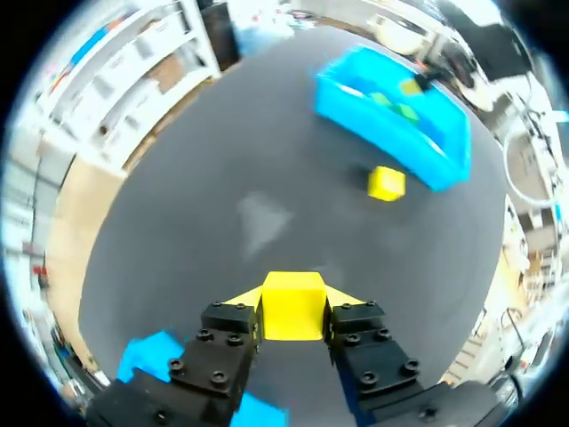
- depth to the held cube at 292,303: 0.092m
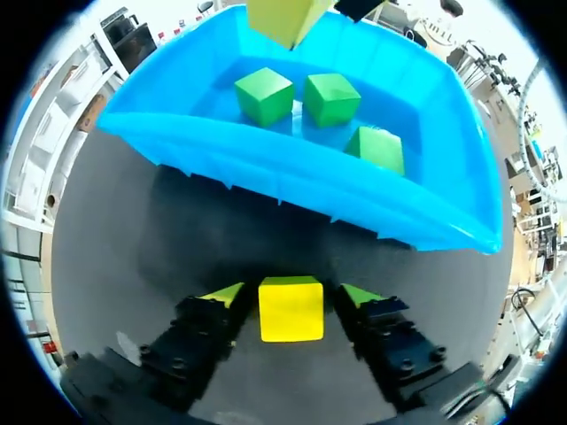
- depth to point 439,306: 0.111m
